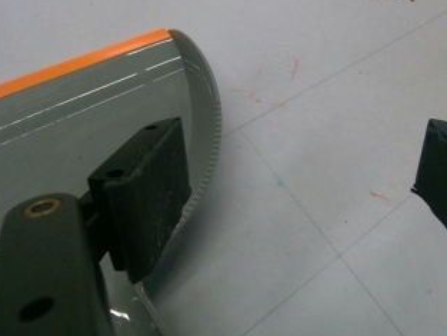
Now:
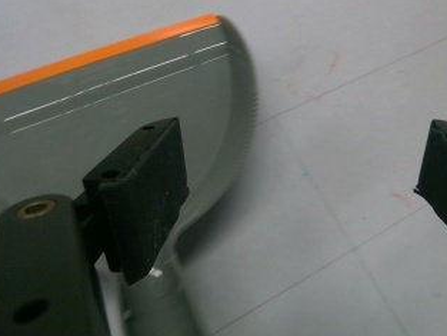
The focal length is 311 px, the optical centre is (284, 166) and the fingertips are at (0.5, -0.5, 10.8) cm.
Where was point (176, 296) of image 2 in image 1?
[151, 334]
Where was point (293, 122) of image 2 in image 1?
[260, 131]
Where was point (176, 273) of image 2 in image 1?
[148, 309]
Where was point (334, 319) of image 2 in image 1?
[329, 334]
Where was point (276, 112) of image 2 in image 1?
[241, 123]
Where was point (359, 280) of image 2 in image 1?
[349, 288]
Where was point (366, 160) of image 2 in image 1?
[339, 163]
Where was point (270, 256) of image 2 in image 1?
[252, 276]
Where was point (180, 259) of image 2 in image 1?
[149, 296]
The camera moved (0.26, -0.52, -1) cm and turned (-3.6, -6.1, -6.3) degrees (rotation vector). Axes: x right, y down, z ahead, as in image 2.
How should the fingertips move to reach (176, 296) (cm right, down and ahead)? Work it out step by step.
In image 1: (151, 334)
Lens distortion: small
Corrected for the turn = (151, 334) rotated by (3.6, 6.1, 6.3) degrees = (177, 291)
Disparity in y = 291 - 296 = -5 px, too small to triangulate
Depth by eye: about 14.7 cm
Right of the camera = (x - centre x) * depth / focal length = (176 - 284) * 14.7 / 311 = -5.1 cm
Down from the camera = (y - centre y) * depth / focal length = (296 - 166) * 14.7 / 311 = 6.1 cm
Offset = (right, down, depth) - fingertips = (-5.1, 6.1, 14.7) - (0.5, -0.5, 10.8) = (-5.6, 6.6, 3.9) cm
Would the fingertips close on that exact spot? no
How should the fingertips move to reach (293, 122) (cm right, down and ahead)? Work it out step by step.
In image 1: (260, 131)
Lens distortion: small
Corrected for the turn = (260, 131) rotated by (3.6, 6.1, 6.3) degrees = (298, 111)
Disparity in y = 111 - 122 = -11 px
Pixels from centre = 111 - 166 = -55 px
Depth = (focal length * move down - pixels from centre * move ahead) / disparity = (311 * (-0.52) - (-55) * (-1)) / (-11) = (-161.72 - 55) / (-11) = -216.72 / (-11) = 19.7 cm
Right of the camera = (x - centre x) * depth / focal length = (293 - 284) * 19.7 / 311 = 0.6 cm
Down from the camera = (y - centre y) * depth / focal length = (122 - 166) * 19.7 / 311 = -2.8 cm
Offset = (right, down, depth) - fingertips = (0.6, -2.8, 19.7) - (0.5, -0.5, 10.8) = (0.1, -2.3, 8.9) cm
Would the fingertips close on that exact spot? no
